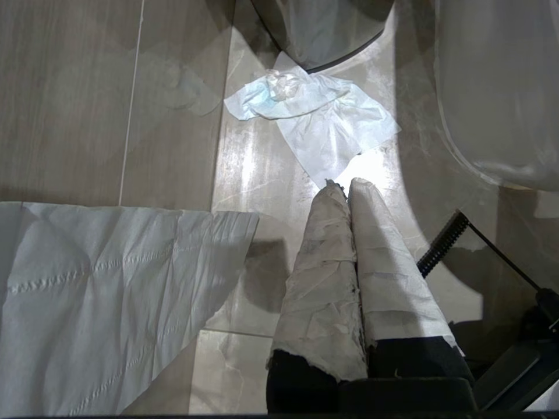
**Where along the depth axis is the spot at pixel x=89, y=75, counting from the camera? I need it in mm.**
About 293 mm.

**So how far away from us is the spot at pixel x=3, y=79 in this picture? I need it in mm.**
About 223 mm from the camera.

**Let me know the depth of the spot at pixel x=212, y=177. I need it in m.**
Close to 0.616 m.

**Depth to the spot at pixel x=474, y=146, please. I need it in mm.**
Somewhere near 532 mm.

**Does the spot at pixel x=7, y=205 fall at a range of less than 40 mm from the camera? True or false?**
False.

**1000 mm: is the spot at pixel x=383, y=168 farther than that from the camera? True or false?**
False.

